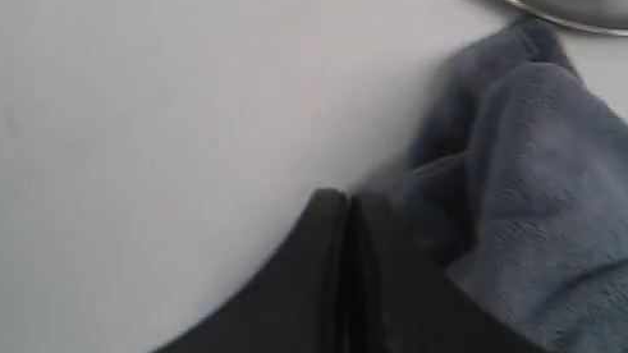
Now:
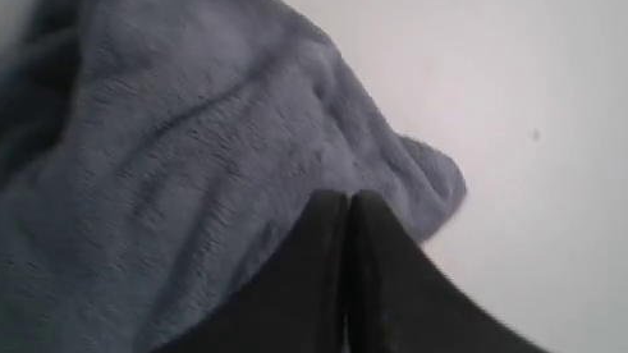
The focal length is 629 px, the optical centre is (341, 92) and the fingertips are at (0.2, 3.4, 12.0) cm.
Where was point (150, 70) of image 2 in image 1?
[558, 218]
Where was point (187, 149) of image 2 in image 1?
[600, 308]
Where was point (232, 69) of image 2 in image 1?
out of view
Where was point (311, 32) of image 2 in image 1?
out of view
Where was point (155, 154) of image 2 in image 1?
[569, 306]
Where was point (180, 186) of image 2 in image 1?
[594, 347]
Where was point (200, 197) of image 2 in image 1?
out of view
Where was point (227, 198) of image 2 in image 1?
out of view
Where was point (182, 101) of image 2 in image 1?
[591, 256]
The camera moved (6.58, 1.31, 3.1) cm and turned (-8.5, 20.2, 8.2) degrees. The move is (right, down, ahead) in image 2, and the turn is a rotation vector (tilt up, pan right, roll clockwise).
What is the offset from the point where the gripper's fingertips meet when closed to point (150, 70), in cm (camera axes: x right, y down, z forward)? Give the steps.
In image 1: (558, 218)
Lens distortion: small
Without the rotation = (558, 218) rotated by (8.5, -20.2, -8.2) degrees = (335, 104)
Shift in x = 335 − 150 = 185 px
Pixels from centre = 335 − 341 = -6 px
Depth = (focal length × move right − pixels from centre × move ahead) ÷ shift = (629 × 6.58 − (-6) × 3.1) ÷ 185 = (4138.82 − (-18.6)) ÷ 185 = 4157.42 ÷ 185 = 22.5 cm
Right of the camera = (x − centre x) × depth ÷ focal length = (150 − 341) × 22.5 ÷ 629 = -6.8 cm
Down from the camera = (y − centre y) × depth ÷ focal length = (70 − 92) × 22.5 ÷ 629 = -0.8 cm
From the fingertips = (right, down, depth) − fingertips = (-6.8, -0.8, 22.5) − (0.2, 3.4, 12.0) = (-7.0, -4.2, 10.5) cm
If I closed now, would that point be between the fingertips? no
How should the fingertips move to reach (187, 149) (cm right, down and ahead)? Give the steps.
In image 1: (600, 308)
Lens distortion: small
Without the rotation = (600, 308) rotated by (8.5, -20.2, -8.2) degrees = (379, 175)
Shift in x = 379 − 187 = 192 px
Pixels from centre = 379 − 341 = 38 px
Depth = (focal length × move right − pixels from centre × move ahead) ÷ shift = (629 × 6.58 − 38 × 3.1) ÷ 192 = (4138.82 − 117.8) ÷ 192 = 4021.02 ÷ 192 = 20.9 cm
Right of the camera = (x − centre x) × depth ÷ focal length = (187 − 341) × 20.9 ÷ 629 = -5.1 cm
Down from the camera = (y − centre y) × depth ÷ focal length = (149 − 92) × 20.9 ÷ 629 = 1.9 cm
From the fingertips = (right, down, depth) − fingertips = (-5.1, 1.9, 20.9) − (0.2, 3.4, 12.0) = (-5.3, -1.5, 8.9) cm
If I closed now, would that point be between the fingertips? no
